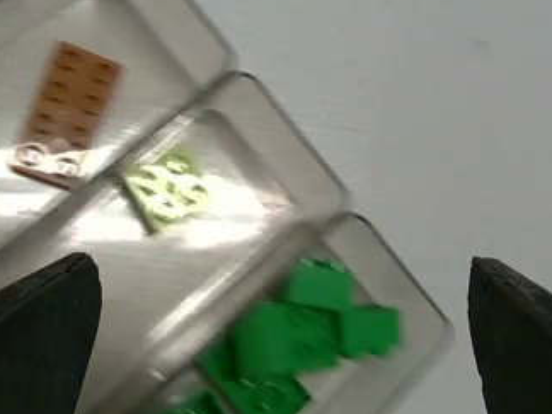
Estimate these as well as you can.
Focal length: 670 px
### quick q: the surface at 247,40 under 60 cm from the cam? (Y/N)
Y

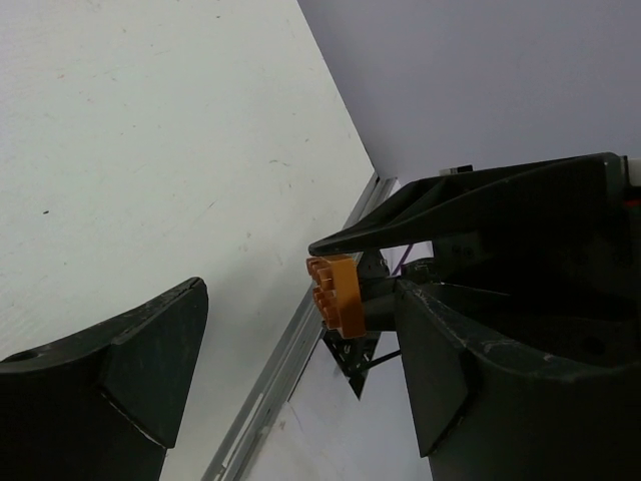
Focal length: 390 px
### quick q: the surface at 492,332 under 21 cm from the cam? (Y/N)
Y

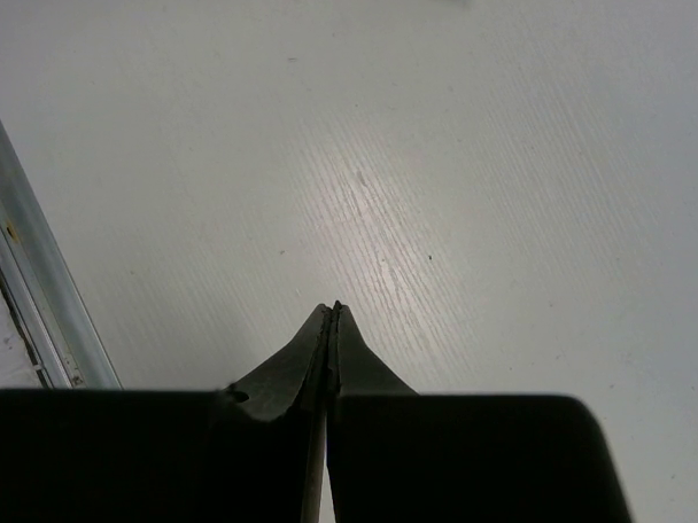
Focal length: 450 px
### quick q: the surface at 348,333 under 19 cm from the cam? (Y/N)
Y

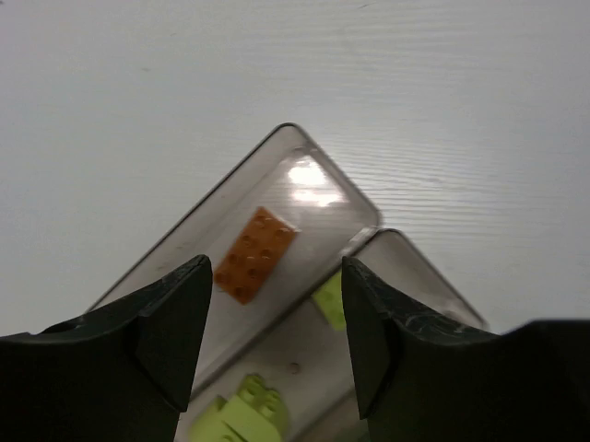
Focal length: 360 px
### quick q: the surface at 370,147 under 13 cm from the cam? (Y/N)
N

